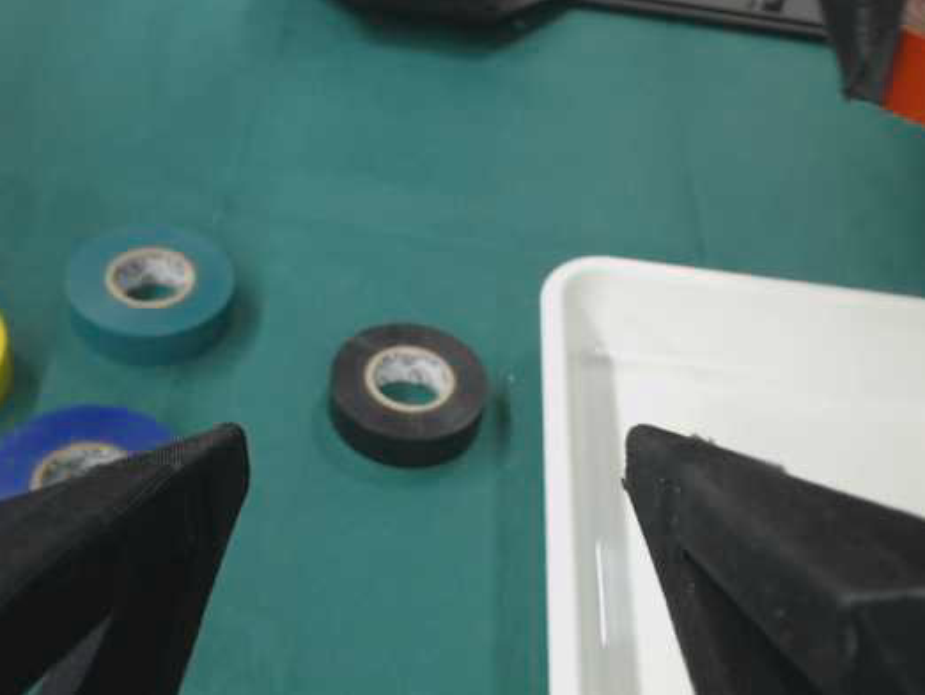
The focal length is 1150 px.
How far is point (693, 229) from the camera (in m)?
0.600
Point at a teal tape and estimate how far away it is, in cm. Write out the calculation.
Location: (151, 291)
Edges: (68, 295), (231, 295)
Span in the image = 231 - 68 = 163 px
Real span: about 6.6 cm
Depth = focal length * real span / span in the image = 1150 * 6.6 / 163 = 46.6 cm
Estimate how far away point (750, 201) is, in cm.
62.4
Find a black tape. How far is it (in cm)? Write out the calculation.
Location: (406, 437)
Edges: (332, 395), (486, 395)
Span in the image = 486 - 332 = 154 px
Real span: about 6.2 cm
Depth = focal length * real span / span in the image = 1150 * 6.2 / 154 = 46.3 cm
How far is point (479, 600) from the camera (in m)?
0.425
